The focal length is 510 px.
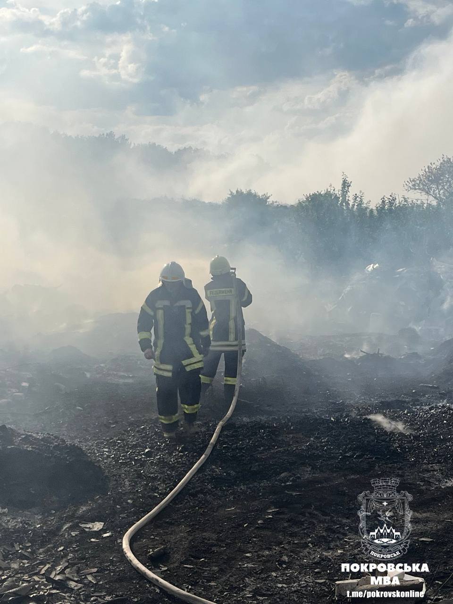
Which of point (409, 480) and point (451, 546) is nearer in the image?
point (451, 546)

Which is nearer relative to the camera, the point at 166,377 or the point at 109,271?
the point at 166,377

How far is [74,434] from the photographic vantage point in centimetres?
694

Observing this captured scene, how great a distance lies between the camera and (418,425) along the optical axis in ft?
21.7

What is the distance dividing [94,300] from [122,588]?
17.1 metres

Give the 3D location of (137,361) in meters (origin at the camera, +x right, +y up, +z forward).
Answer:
(-2.15, -1.43, 12.24)

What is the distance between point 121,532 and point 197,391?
2484 mm

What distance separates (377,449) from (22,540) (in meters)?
3.74

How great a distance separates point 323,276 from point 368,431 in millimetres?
20223

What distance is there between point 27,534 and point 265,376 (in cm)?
660

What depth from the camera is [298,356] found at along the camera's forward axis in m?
12.7

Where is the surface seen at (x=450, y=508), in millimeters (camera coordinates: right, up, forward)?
(1906, -1758, 4320)

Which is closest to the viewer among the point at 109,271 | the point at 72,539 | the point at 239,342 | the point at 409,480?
the point at 72,539

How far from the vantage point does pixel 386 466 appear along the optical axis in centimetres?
532

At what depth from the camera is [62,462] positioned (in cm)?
529

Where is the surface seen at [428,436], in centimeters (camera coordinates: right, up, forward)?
(244, -163, 615)

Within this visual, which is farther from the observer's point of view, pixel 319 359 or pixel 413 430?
pixel 319 359

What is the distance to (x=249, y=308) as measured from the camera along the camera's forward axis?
22.3 metres

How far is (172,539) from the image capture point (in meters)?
4.06

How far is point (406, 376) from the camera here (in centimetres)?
1073

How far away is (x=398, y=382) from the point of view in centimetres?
988

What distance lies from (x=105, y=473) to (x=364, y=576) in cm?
297

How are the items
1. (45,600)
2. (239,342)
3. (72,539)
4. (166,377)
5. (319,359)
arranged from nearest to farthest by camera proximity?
(45,600), (72,539), (166,377), (239,342), (319,359)
